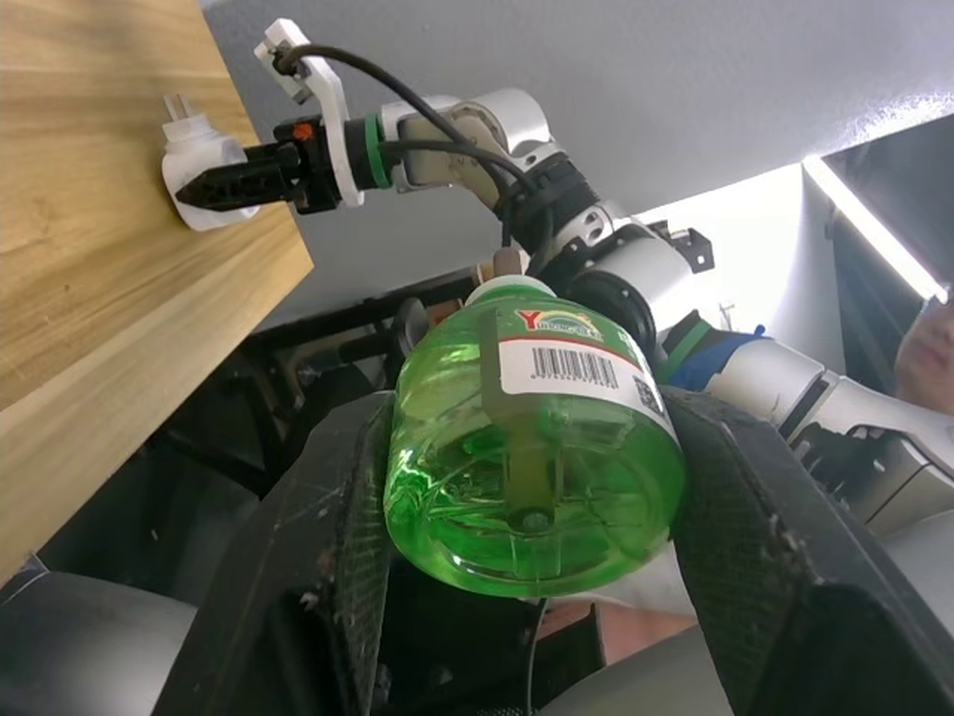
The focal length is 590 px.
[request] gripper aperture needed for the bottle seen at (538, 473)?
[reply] ~3.9 cm
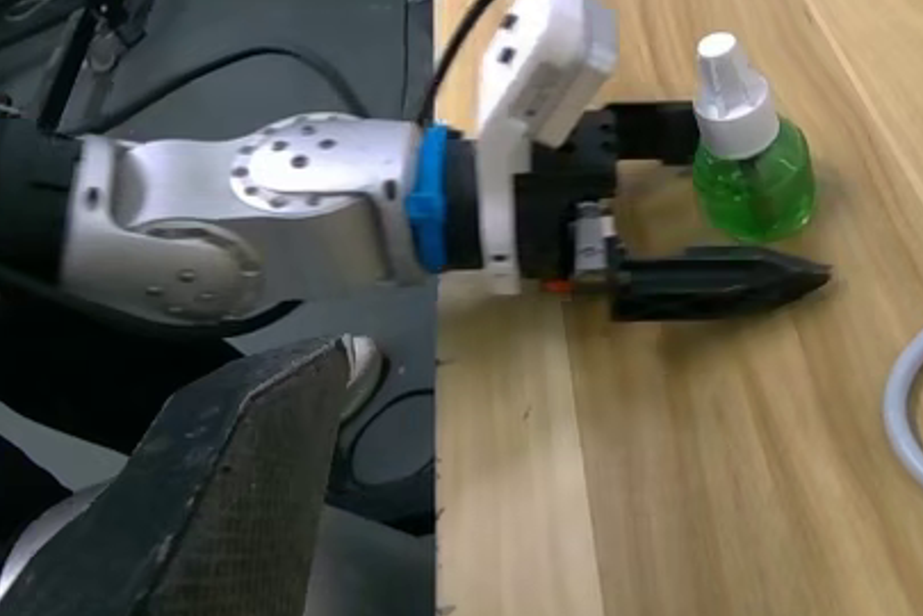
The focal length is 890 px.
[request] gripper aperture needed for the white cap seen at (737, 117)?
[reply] ~2.6 cm
